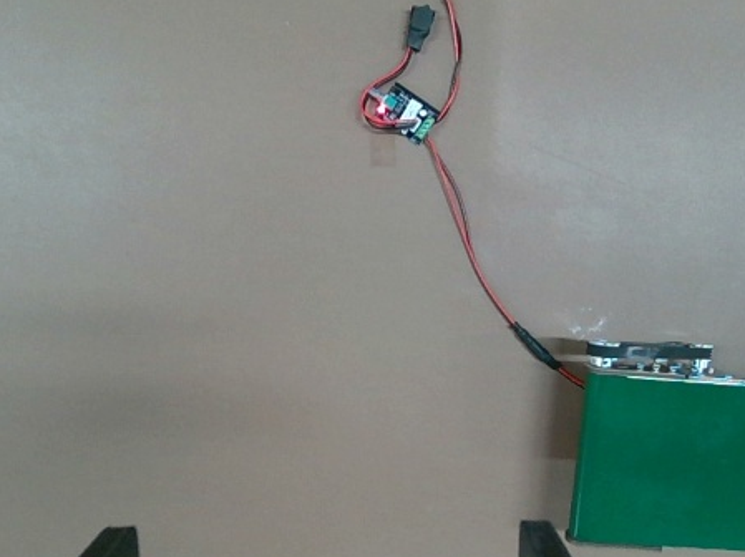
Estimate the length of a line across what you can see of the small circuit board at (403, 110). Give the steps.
Physical size: about 5.0 cm
Edges: (385, 96), (430, 130)
Size in the image = sqrt((430 - 385)^2 + (130 - 96)^2) = 56 px
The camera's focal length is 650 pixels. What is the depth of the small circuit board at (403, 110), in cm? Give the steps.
Depth = focal length * physical size / size in the image = 650 * 5.0 / 56 = 58.0 cm
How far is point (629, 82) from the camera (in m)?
0.584
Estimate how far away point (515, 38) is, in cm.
57.8
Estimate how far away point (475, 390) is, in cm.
61.2
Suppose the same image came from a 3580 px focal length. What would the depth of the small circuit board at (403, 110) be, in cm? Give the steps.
Depth = focal length * physical size / size in the image = 3580 * 5.0 / 56 = 319.6 cm
